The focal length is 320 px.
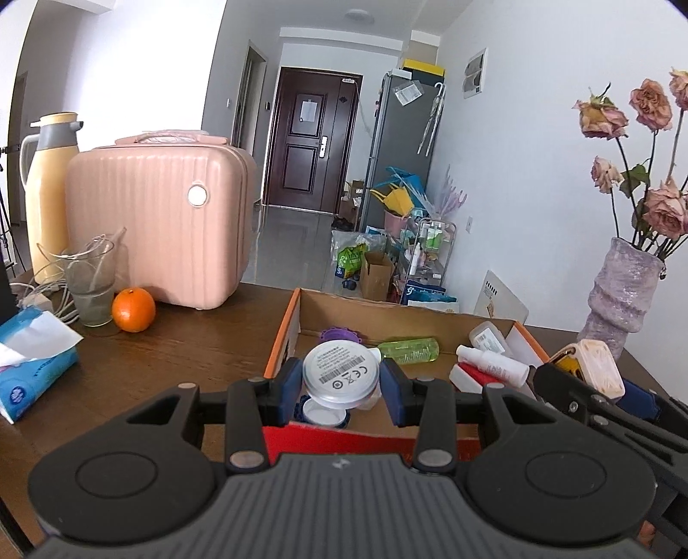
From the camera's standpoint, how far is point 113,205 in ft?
1.183

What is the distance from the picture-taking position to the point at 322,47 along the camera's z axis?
3.624 meters

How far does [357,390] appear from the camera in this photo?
13.2cm

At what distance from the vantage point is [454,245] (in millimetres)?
1968

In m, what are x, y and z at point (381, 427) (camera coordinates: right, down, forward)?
(0.041, 0.147, 0.313)

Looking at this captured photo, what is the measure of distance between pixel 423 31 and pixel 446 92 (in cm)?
111.1

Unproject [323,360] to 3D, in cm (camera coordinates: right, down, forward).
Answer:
(-0.9, 3.4, 14.6)

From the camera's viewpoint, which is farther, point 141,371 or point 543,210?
point 543,210

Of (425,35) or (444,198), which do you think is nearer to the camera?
(444,198)

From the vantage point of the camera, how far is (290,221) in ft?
13.146

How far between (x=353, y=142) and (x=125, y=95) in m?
3.108

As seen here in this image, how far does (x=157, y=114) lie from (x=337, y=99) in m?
2.689

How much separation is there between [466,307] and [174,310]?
1.519 meters

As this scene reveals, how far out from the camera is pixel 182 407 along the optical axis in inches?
3.06

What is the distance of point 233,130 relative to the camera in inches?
118.45

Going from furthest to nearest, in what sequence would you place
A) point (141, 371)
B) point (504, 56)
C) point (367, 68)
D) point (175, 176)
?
1. point (367, 68)
2. point (504, 56)
3. point (175, 176)
4. point (141, 371)

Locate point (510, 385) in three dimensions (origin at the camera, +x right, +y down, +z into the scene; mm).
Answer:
(192, 112, 320)

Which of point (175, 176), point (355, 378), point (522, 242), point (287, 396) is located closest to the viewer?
point (287, 396)

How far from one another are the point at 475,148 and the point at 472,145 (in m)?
0.072

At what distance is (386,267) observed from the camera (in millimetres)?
2228

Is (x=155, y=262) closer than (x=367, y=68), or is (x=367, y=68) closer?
(x=155, y=262)

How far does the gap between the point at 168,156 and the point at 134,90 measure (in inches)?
110.02

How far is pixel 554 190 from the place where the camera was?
3.209 ft
